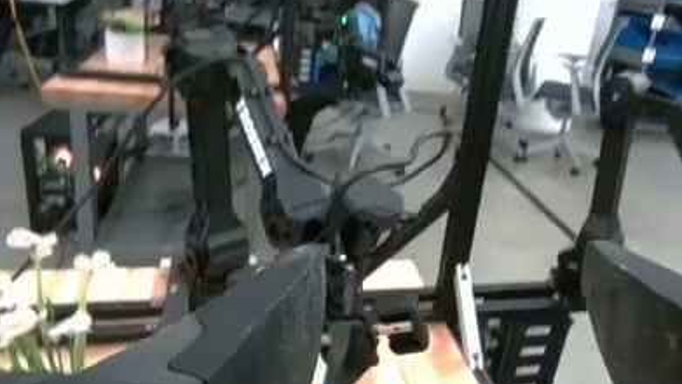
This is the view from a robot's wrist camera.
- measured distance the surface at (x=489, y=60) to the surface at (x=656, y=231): 312 centimetres.
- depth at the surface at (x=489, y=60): 73 centimetres.
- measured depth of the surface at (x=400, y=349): 54 centimetres.
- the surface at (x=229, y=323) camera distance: 7 centimetres.
